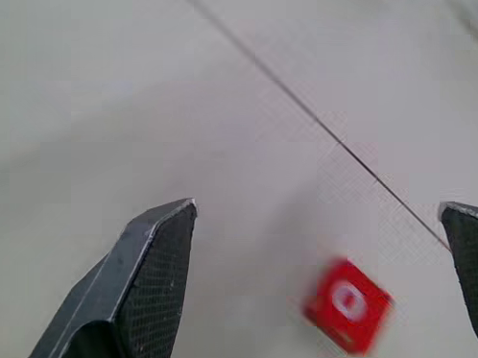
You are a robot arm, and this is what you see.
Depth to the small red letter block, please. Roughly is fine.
The z-distance from the camera to the small red letter block is 0.15 metres.
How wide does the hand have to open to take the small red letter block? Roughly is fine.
The small red letter block measures 0.03 metres across.
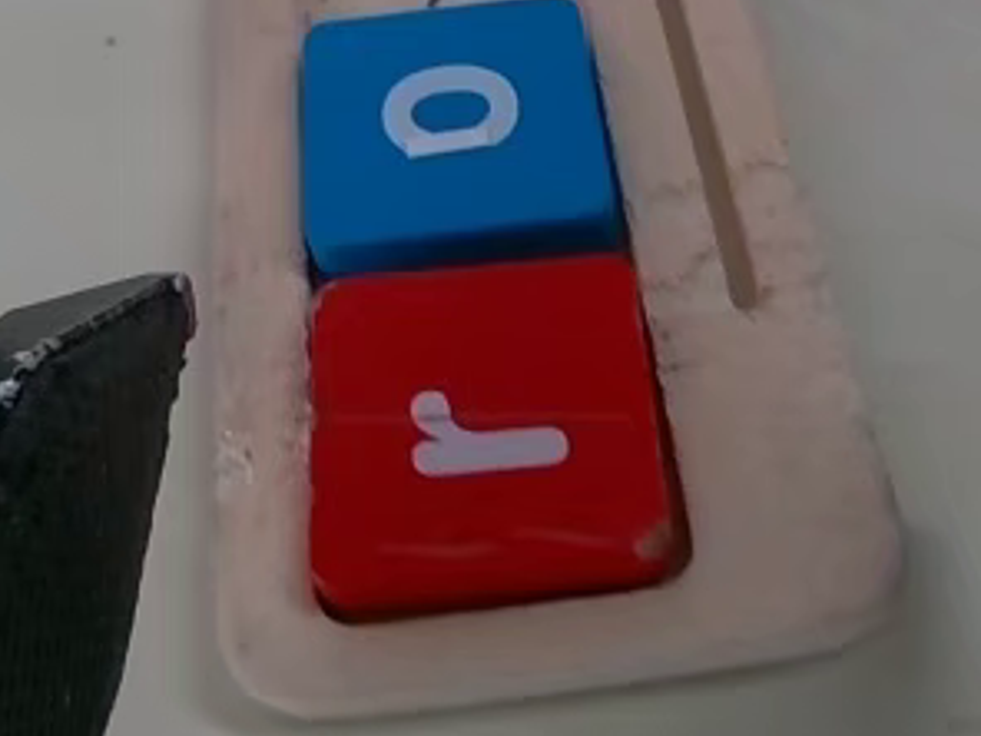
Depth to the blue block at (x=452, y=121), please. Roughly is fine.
The z-distance from the camera to the blue block at (x=452, y=121) is 0.13 metres.
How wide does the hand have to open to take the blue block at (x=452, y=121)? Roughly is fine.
The blue block at (x=452, y=121) measures 0.03 metres across.
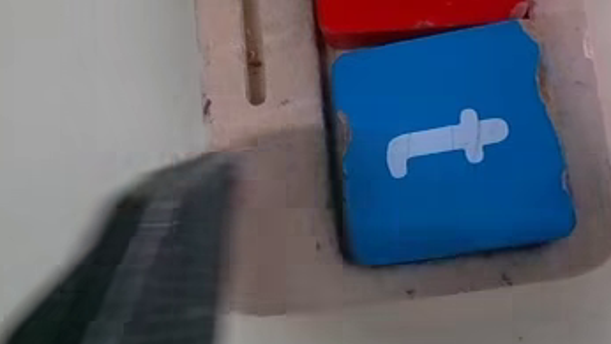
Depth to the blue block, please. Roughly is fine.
The z-distance from the camera to the blue block is 0.10 metres.
